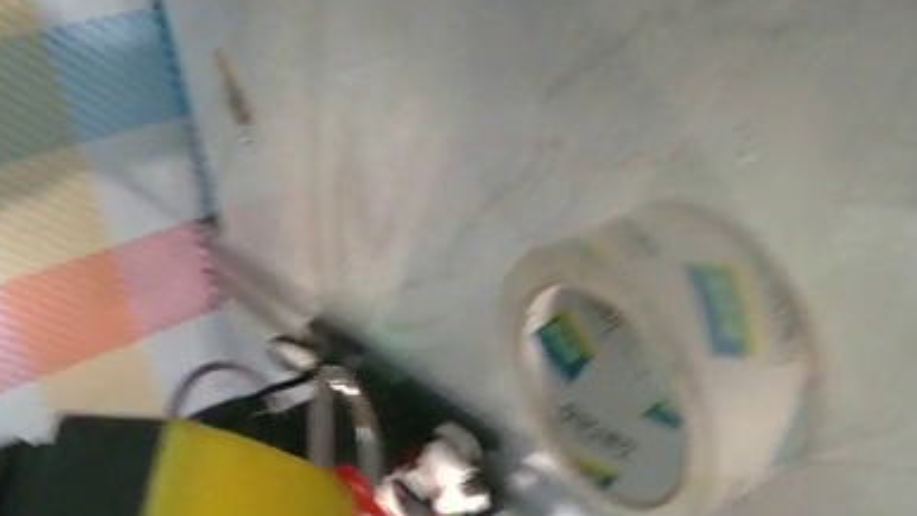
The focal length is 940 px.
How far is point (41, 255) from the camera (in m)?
0.730
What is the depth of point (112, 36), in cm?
70.9
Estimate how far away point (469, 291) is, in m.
0.445
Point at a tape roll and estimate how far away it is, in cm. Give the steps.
Location: (663, 343)
Opposite edges: (608, 222), (723, 503)
Apparent span = √((723 - 608)² + (503 - 222)²) = 304 px
Physical span ≈ 9.2 cm
Depth = focal length · physical span / apparent span = 940 · 9.2 / 304 = 28.4 cm
